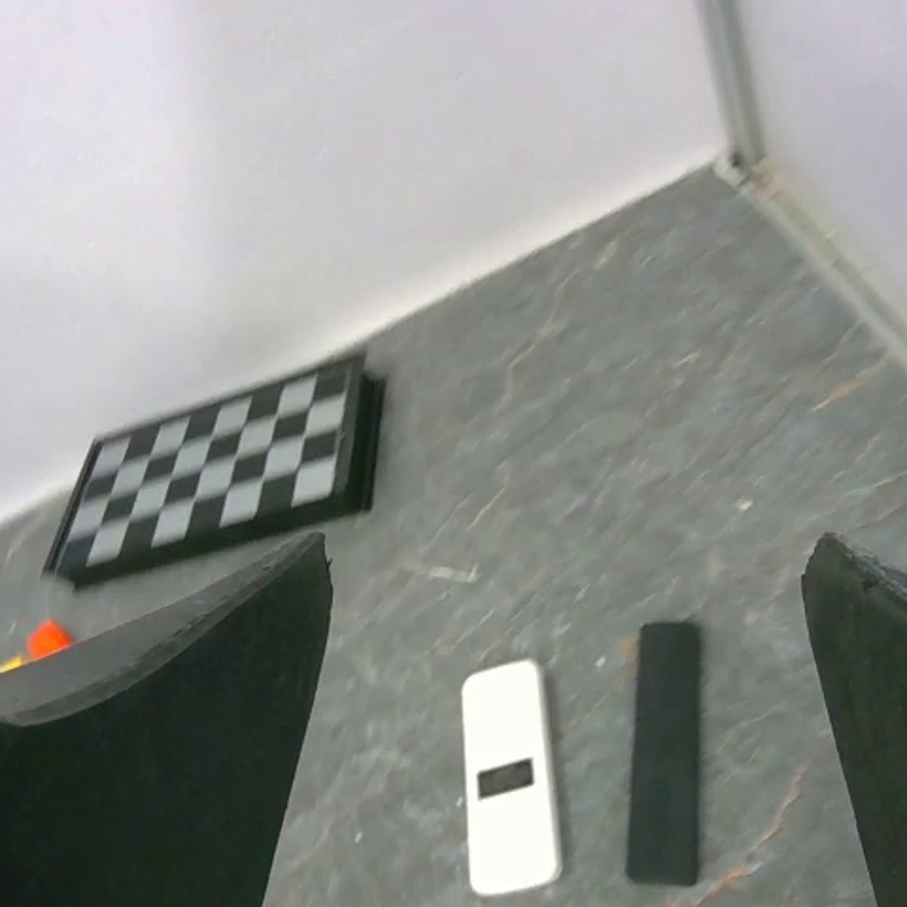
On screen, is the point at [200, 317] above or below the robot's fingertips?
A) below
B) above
B
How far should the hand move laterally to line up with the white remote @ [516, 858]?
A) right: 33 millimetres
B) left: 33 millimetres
B
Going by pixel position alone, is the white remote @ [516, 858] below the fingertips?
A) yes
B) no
A
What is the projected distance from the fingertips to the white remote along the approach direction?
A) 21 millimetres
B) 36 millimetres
B
